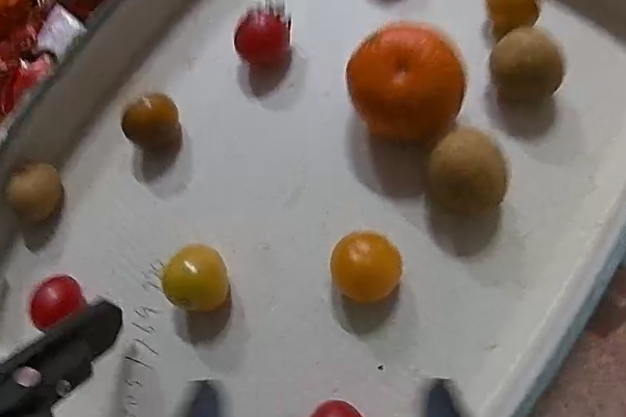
Printing this photo line by line beginning at the top, would the yellow tomato at (195, 275) start printing earlier than the orange at (408, 77)?
No

If this photo were rotated 180 degrees, which side would the orange at (408, 77) be on, left or right?
Left

For a loop over y counting down from height-1 in top-left-origin pixel coordinates, which is reached first, the yellow tomato at (195, 275) or the orange at (408, 77)?
The yellow tomato

If a pointer moved straight across the picture from right to left, would it pass the orange at (408, 77) before the yellow tomato at (195, 275)?
Yes

